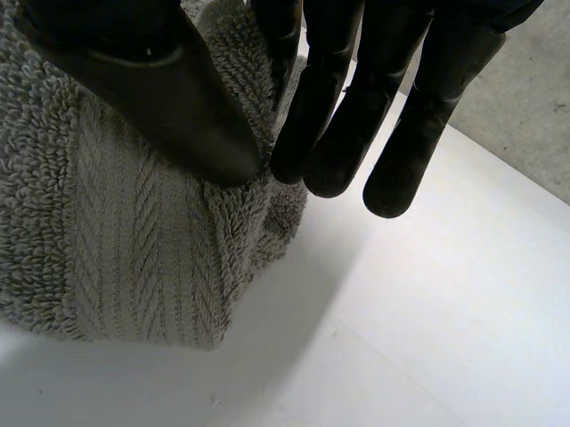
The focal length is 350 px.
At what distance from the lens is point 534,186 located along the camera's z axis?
21.53 inches

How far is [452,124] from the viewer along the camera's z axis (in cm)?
59.8

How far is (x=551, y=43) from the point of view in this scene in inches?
19.59

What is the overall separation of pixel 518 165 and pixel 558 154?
0.05 m

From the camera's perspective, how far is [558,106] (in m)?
0.52

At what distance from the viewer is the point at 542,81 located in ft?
1.70

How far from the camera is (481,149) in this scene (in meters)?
0.55

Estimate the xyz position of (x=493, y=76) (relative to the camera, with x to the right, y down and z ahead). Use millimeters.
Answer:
(332, -210, 545)

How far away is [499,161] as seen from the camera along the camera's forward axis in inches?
21.68

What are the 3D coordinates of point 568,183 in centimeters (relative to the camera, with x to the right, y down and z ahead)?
(45.7, -4.3, 55.3)

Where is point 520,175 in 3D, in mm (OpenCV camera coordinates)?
(377, -55, 549)

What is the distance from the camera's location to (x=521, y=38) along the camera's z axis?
1.676 feet

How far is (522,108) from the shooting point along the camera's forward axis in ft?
1.78
